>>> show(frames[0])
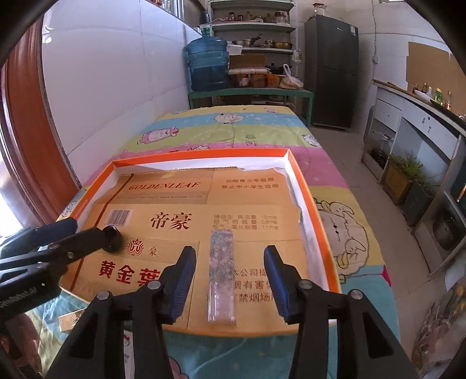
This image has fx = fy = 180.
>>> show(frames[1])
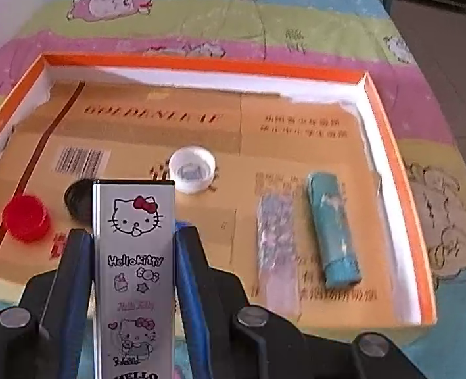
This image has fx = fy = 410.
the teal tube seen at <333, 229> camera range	9.7 inches
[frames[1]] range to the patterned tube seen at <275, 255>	8.8 inches
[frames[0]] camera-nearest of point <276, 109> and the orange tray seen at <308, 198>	The orange tray seen at <308, 198>
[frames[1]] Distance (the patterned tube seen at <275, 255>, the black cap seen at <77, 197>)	5.0 inches
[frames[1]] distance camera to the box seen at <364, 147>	12.3 inches
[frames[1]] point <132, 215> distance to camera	4.6 inches
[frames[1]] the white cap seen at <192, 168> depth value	10.6 inches
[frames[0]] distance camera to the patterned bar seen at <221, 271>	5.1 inches
